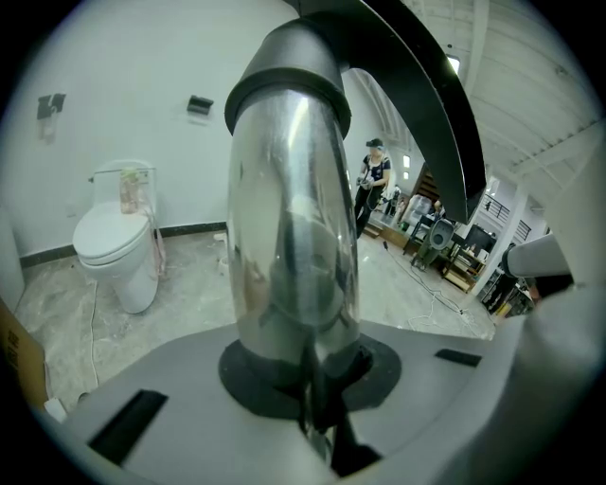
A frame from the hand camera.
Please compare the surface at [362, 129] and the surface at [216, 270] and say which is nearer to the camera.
The surface at [216, 270].
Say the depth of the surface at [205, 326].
54.5 centimeters.
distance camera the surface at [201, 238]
109.8 centimeters.
